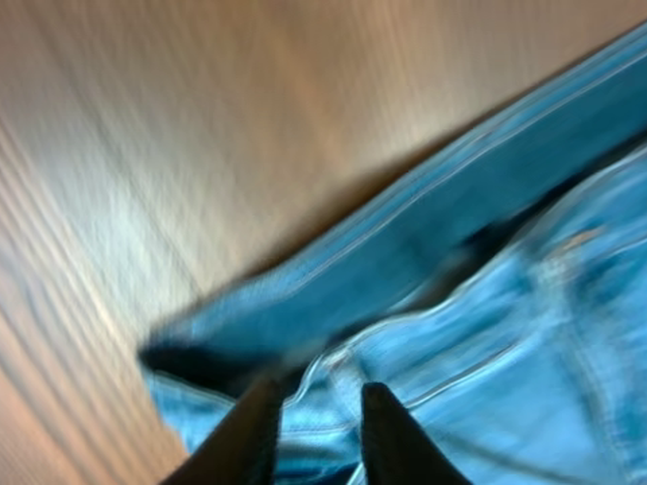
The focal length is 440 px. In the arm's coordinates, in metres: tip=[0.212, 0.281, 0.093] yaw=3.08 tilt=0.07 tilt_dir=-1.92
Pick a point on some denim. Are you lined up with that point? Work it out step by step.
Denim: at (569, 375)
Going straight down, the gripper lands at: (317, 230)
Gap right in the picture ≈ 0.130 m
Gap up in the picture ≈ -0.078 m
Picture right, in the arm's axes = (cos(yaw), sin(yaw)) = (cos(3.08), sin(3.08)) = (-0.998, 0.062)
Picture up, in the arm's axes = (-sin(yaw), cos(yaw)) = (-0.062, -0.998)
Move = gap right × picture right + gap up × picture up = 0.130 × (-0.998, 0.062) + (-0.078) × (-0.062, -0.998) = (-0.125, 0.086) m
New position = tip + move = (0.212, 0.281) + (-0.125, 0.086) = (0.087, 0.367) m
Distance to move = √((-0.125)² + 0.086²) = 0.152 m
Lined up (within 0.02 m)? 0.152 ≥ 0.02, so no
